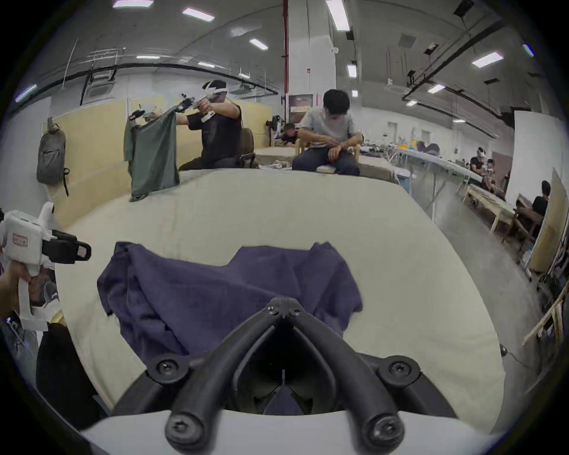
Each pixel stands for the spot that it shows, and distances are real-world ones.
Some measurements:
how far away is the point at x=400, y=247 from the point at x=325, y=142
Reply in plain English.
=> About 118.1 centimeters.
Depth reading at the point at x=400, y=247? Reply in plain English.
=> I'd say 35.6 centimeters.
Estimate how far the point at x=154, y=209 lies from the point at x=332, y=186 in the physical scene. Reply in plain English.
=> Around 80.1 centimeters.
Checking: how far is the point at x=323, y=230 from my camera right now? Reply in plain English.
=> That's 43.0 centimeters.
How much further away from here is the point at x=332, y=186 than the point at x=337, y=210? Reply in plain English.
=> Just about 21.1 centimeters.
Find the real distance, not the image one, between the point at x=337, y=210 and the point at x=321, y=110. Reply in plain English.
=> The distance is about 122.3 centimeters.
